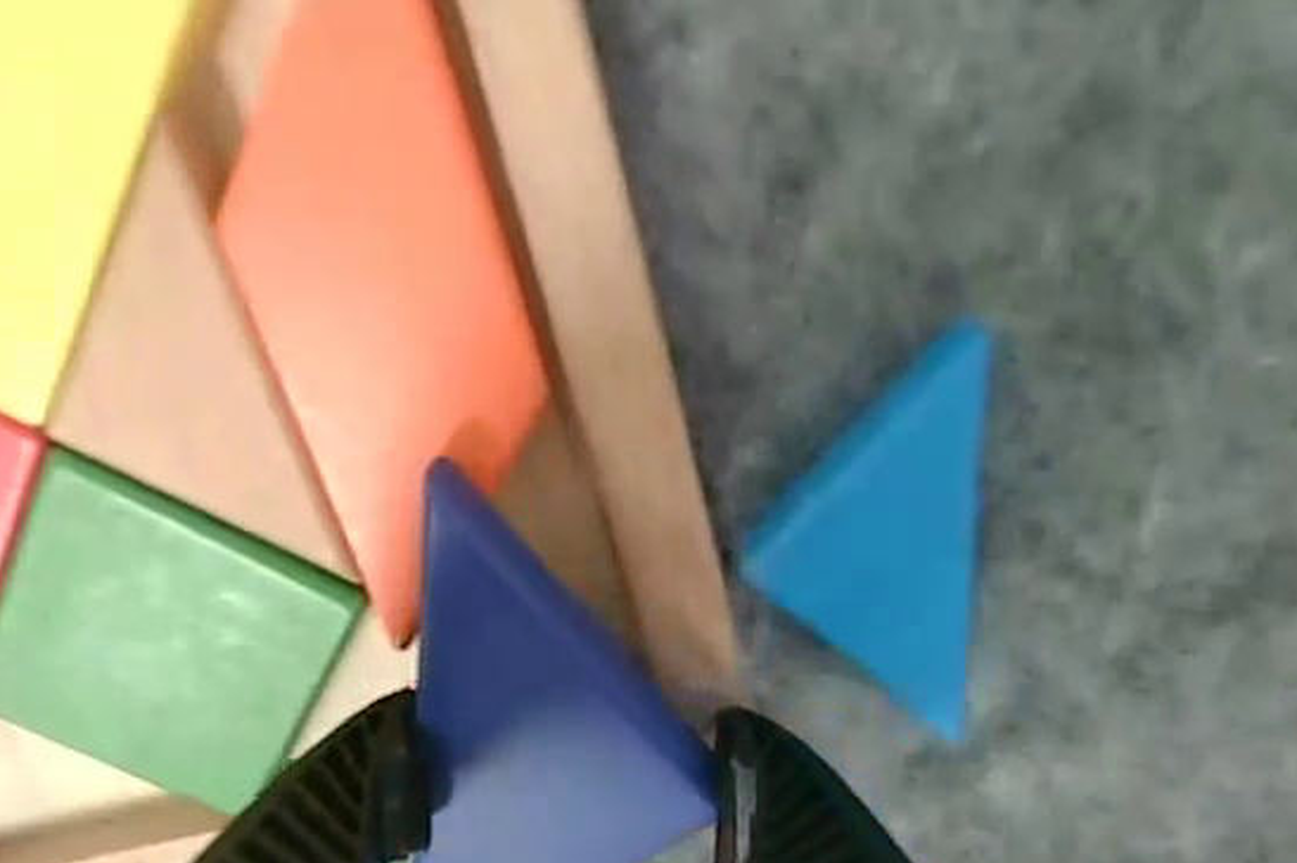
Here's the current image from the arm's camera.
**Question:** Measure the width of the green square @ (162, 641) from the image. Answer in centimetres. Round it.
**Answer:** Probably around 4 cm.

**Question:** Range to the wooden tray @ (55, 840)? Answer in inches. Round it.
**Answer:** Approximately 6 in.

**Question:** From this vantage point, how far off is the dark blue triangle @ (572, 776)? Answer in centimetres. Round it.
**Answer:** The camera is 12 cm from the dark blue triangle @ (572, 776).

